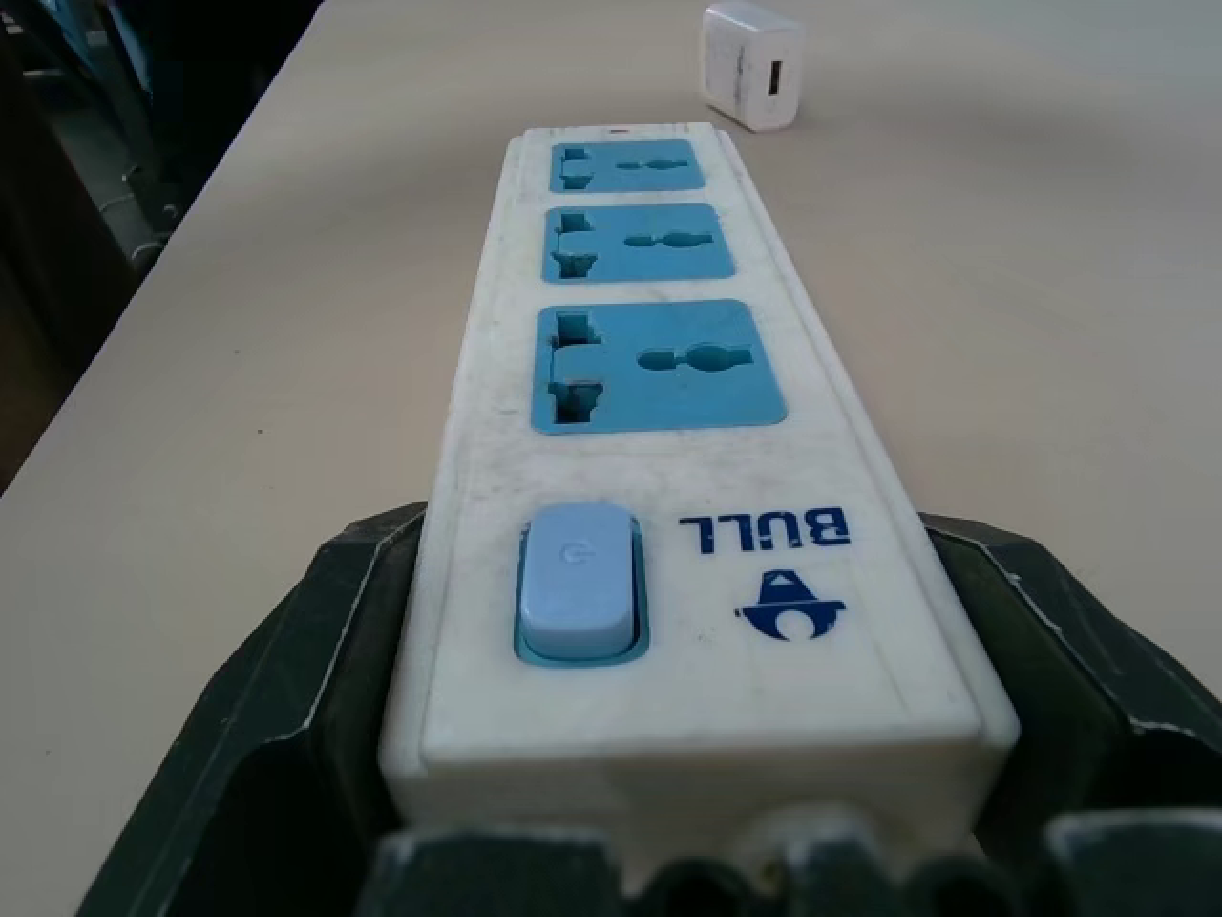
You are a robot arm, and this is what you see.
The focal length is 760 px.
The blue switch length?
A. 15.8 cm
B. 7.3 cm
C. 3.3 cm
D. 1.5 cm
Answer: D. 1.5 cm
How wide does the blue switch measure?
Answer: 1.0 cm
